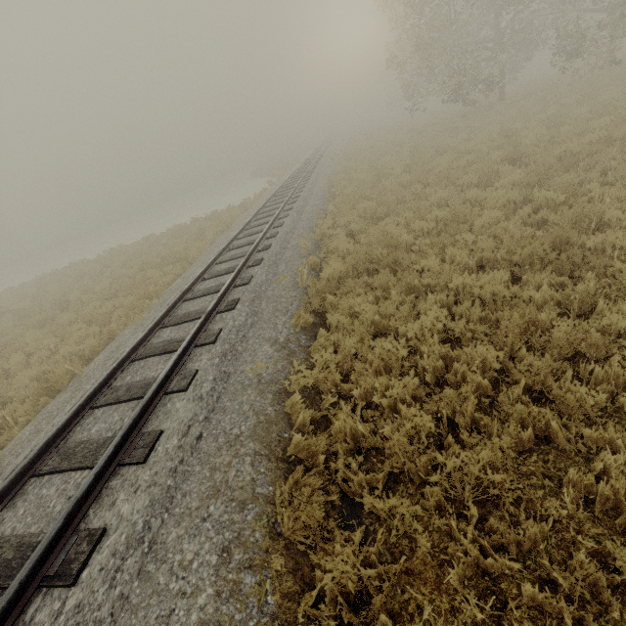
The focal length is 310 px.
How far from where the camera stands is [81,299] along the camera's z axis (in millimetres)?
13492

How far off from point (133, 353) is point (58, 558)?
4.00 metres

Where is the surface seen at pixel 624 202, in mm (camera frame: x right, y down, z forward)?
(5925, -2093, 5953)

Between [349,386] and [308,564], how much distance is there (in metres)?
2.14

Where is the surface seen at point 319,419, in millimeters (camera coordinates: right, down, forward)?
(89, 1490, 4395)

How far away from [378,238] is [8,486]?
8.39 metres

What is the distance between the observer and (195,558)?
9.69ft

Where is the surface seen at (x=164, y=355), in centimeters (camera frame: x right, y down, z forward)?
(-298, 85, 629)

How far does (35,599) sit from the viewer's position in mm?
2975

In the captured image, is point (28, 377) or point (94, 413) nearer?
point (94, 413)

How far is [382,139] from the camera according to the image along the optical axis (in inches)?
1050

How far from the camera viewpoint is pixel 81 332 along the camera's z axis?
9820 mm

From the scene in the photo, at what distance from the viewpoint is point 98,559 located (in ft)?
10.1

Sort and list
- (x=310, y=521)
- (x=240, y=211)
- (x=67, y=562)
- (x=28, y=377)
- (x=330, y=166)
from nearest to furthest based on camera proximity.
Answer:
1. (x=310, y=521)
2. (x=67, y=562)
3. (x=28, y=377)
4. (x=240, y=211)
5. (x=330, y=166)

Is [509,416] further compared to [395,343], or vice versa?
[395,343]

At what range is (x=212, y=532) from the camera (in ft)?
10.2

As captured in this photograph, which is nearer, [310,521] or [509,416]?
[310,521]

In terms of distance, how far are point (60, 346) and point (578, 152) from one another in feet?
55.3

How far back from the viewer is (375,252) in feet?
25.3

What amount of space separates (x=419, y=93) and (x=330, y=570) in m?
30.0

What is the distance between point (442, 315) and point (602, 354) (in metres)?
1.93

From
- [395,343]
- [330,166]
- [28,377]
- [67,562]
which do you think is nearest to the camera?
[67,562]

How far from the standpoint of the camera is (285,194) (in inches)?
733
